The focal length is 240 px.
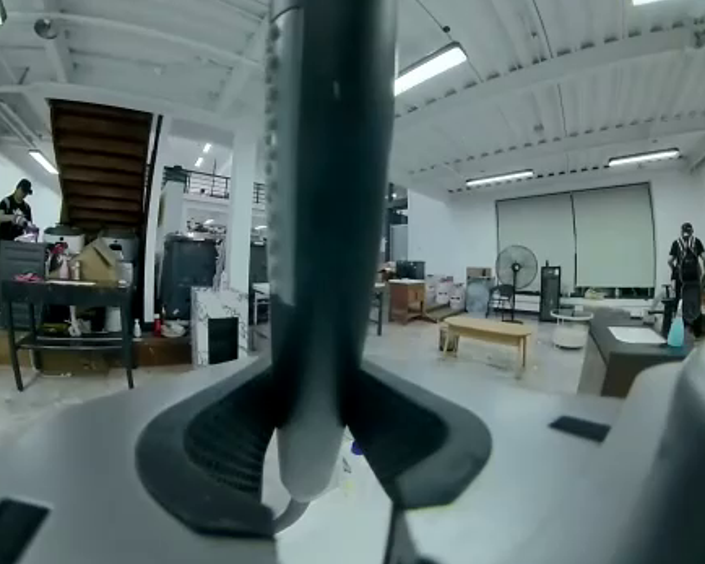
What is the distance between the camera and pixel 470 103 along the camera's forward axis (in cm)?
200.3

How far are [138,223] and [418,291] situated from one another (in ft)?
16.04

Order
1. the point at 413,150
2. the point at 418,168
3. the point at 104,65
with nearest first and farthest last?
1. the point at 104,65
2. the point at 413,150
3. the point at 418,168

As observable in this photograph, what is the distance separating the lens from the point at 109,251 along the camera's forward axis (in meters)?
1.61

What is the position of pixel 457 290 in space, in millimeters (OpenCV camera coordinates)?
(2318, 217, 5422)

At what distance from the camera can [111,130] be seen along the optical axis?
1606mm

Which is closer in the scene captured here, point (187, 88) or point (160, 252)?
point (187, 88)

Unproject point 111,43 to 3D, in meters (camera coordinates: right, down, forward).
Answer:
(-1.875, -1.885, 0.766)

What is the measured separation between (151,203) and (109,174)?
129.3 centimetres

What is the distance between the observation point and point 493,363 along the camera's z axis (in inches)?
106.71

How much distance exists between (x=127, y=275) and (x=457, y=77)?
398.4 cm

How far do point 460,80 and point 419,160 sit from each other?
204.3 cm

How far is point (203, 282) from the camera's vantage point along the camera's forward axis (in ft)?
7.63

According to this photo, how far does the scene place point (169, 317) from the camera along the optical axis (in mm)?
2107

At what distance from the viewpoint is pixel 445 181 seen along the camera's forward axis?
502.7 centimetres

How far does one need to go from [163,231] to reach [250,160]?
1779 millimetres

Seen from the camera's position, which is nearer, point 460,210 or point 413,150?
point 413,150

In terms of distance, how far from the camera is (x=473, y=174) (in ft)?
14.77

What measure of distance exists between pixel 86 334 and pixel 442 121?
14.515ft

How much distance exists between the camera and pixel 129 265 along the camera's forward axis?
2.02 m

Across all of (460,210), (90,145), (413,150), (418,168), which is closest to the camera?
(90,145)

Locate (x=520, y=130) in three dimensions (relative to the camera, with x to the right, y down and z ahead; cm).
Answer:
(236.6, -189.2, 268.3)

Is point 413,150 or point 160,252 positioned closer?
point 160,252
